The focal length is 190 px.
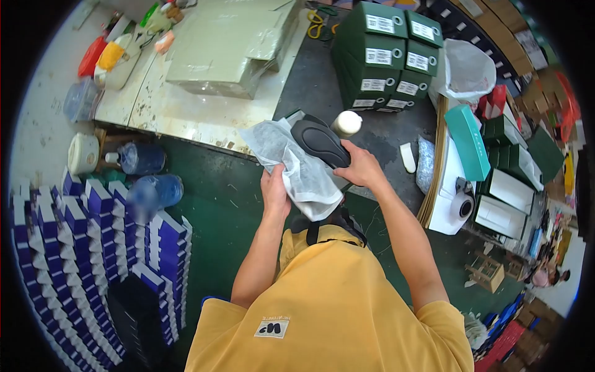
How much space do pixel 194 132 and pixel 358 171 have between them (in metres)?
0.647

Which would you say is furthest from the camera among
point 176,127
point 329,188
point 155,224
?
point 155,224

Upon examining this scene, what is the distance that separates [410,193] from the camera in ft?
2.311

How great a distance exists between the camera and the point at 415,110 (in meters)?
0.647

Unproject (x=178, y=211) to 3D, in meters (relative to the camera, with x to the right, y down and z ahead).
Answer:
(-1.105, 0.154, 1.458)

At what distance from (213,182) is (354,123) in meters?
1.278

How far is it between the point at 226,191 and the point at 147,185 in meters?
0.653

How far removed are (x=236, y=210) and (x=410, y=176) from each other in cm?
124.4

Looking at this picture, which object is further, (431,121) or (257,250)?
(431,121)

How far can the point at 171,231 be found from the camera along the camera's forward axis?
122.9cm

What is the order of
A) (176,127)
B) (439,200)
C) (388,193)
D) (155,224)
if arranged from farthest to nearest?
(155,224)
(176,127)
(439,200)
(388,193)

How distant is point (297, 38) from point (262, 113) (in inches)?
15.58

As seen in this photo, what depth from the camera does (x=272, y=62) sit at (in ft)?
1.740

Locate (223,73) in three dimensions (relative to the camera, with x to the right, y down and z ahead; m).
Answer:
(-0.231, -0.361, 0.450)

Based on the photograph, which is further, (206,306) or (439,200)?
(439,200)

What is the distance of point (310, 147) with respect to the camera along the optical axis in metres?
0.484

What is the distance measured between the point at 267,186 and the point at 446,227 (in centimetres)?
70.0

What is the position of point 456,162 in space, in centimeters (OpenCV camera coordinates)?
(58.6, -12.1, 53.1)

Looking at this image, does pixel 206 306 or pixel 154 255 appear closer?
pixel 206 306

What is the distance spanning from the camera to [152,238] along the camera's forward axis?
49.48 inches

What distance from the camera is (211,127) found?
66.2 centimetres

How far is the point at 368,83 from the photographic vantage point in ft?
1.447

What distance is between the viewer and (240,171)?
1399 millimetres
